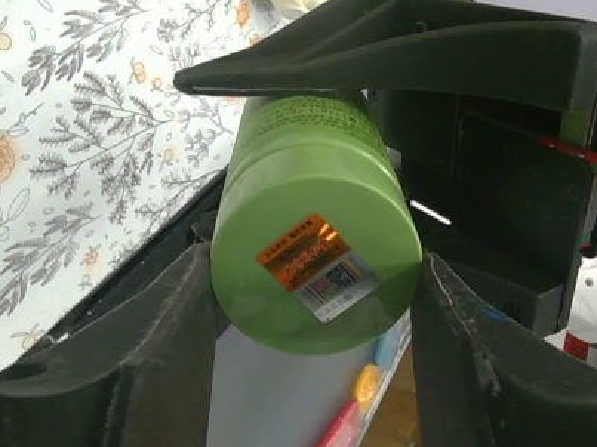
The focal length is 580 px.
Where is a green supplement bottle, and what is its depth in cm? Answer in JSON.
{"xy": [314, 244], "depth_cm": 13.0}
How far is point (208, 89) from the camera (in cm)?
18.0
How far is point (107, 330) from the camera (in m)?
0.086
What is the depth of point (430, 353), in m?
0.081
